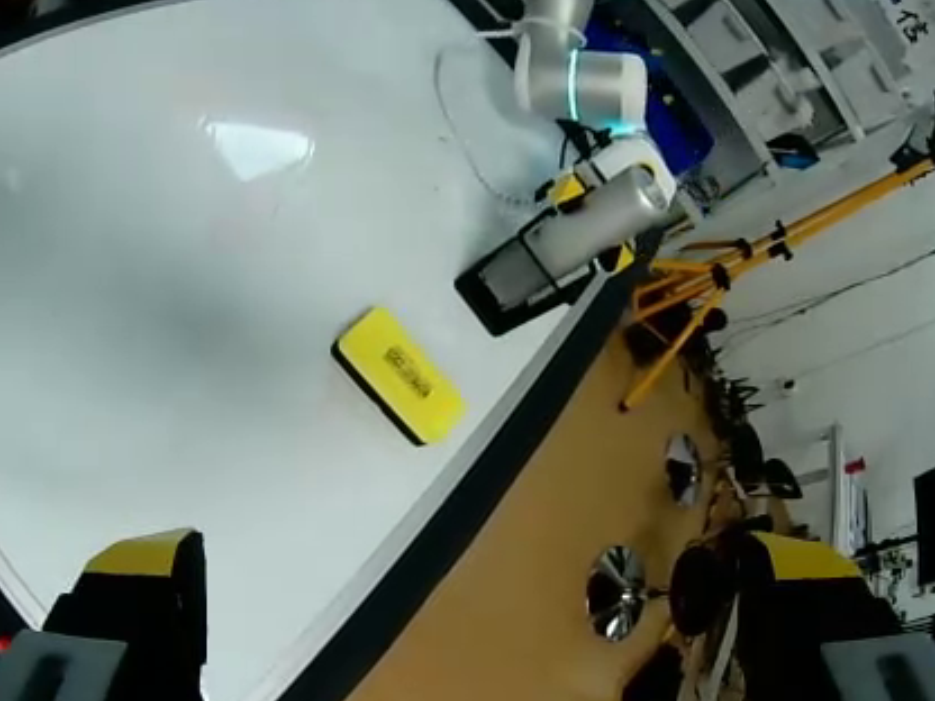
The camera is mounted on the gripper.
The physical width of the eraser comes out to 5.4 centimetres.
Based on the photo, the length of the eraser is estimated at 11.5 centimetres.
